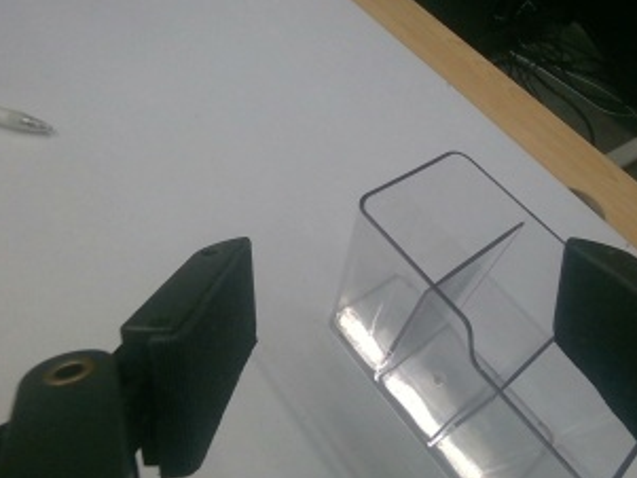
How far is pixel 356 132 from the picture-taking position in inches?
13.77

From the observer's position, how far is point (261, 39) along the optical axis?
0.40 metres

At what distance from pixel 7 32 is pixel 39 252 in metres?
0.21

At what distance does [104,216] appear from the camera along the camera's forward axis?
0.912 ft

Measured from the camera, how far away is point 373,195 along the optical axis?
0.18 meters

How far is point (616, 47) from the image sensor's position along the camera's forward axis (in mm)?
1595

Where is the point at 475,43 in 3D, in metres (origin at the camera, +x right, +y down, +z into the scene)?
(0.598, -0.747, 1.701)

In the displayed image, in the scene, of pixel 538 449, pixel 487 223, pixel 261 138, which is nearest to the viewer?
pixel 538 449

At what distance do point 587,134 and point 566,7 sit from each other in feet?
1.87

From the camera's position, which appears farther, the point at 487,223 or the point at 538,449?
the point at 487,223

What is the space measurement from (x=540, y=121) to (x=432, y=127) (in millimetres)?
131

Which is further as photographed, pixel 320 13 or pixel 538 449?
pixel 320 13

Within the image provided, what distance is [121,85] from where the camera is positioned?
34.5 cm

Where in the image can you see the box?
(458, 301)

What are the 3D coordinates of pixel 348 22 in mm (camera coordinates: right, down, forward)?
(29, -209, 440)

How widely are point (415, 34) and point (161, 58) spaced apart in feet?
0.85

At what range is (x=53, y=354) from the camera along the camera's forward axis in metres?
0.23

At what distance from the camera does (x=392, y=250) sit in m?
0.17
